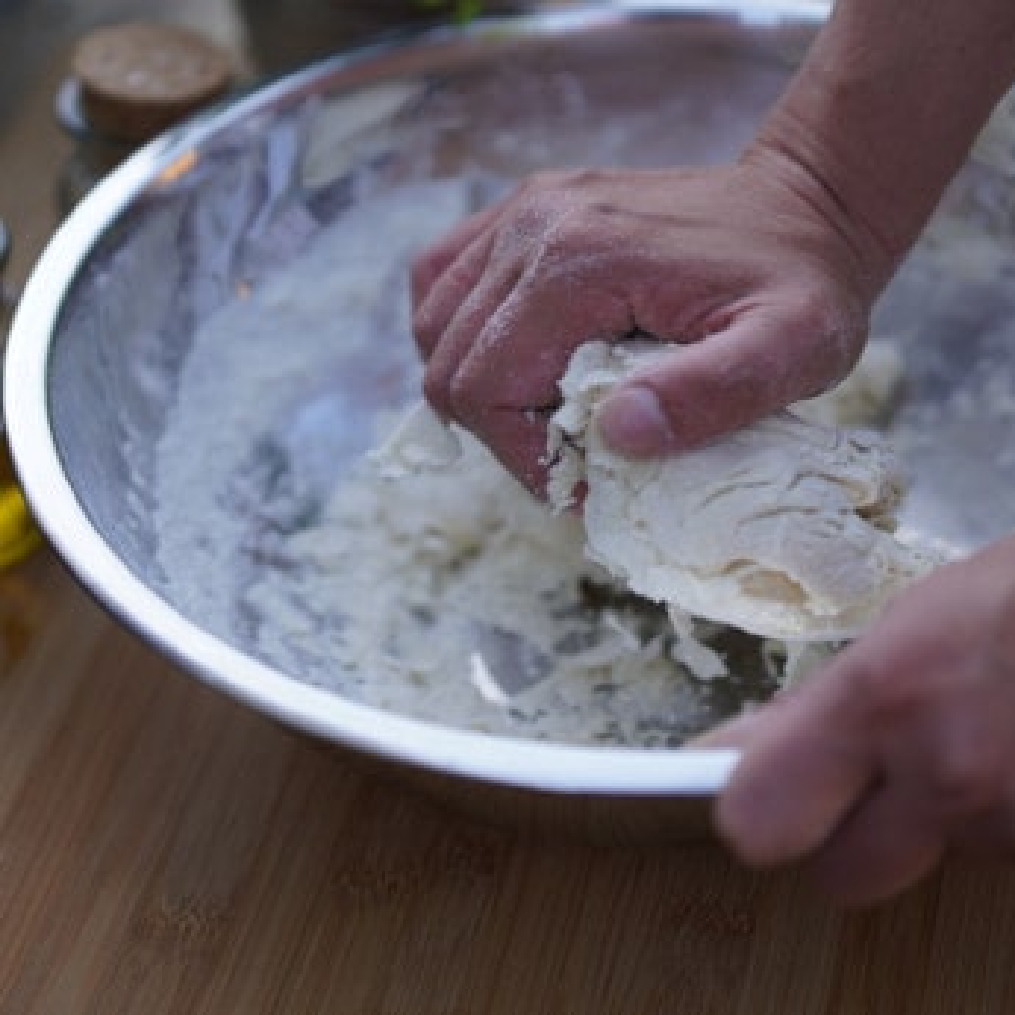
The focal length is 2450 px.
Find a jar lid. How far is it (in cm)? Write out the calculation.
Location: (145, 77)
Edges: (80, 86), (228, 66)
Apparent size = √((228 − 80)² + (86 − 66)²) = 149 px
Actual size ≈ 5.8 cm
Distance = focal length × actual size ÷ apparent size = 2450 × 5.8 ÷ 149 = 95.4 cm
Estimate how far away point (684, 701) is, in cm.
80.4
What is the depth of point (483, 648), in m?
0.828
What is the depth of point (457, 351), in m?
0.765
